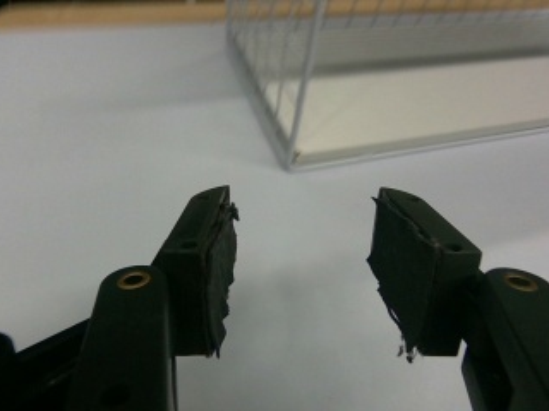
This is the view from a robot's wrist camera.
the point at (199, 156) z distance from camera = 9.2 inches
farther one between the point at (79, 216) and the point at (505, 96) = the point at (505, 96)
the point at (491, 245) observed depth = 8.3 inches
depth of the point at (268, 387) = 5.9 inches
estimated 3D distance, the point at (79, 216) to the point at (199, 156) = 3.1 inches
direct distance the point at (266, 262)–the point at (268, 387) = 2.3 inches
